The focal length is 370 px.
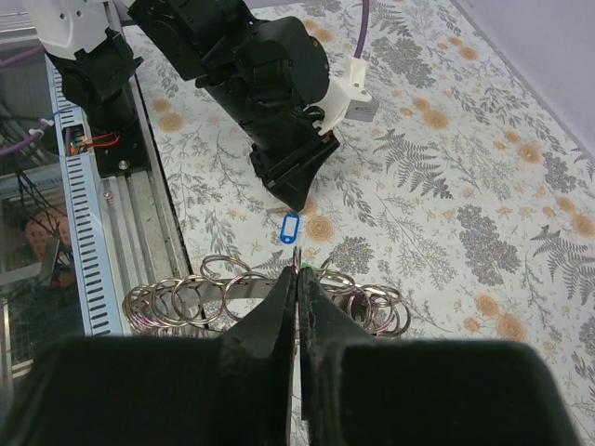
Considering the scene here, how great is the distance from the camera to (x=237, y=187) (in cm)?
53.1

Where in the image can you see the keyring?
(228, 271)

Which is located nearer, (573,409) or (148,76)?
(573,409)

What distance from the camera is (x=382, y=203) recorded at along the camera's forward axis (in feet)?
1.798

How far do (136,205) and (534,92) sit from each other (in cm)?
75.5

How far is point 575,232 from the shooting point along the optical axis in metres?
0.564

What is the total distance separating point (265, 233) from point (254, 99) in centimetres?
20.5

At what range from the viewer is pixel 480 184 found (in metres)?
0.586

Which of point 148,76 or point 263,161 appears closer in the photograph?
point 263,161

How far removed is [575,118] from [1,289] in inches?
37.56

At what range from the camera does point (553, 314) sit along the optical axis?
1.628 feet

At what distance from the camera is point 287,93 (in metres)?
0.311

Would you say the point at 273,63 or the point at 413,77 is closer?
the point at 273,63

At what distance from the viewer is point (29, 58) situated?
610mm

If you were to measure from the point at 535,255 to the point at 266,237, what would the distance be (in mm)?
400

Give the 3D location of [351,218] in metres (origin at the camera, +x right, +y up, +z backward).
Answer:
(0.074, 0.012, -0.529)

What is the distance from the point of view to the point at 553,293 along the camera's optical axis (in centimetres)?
51.1

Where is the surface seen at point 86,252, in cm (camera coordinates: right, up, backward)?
(-27.4, -3.2, -46.2)
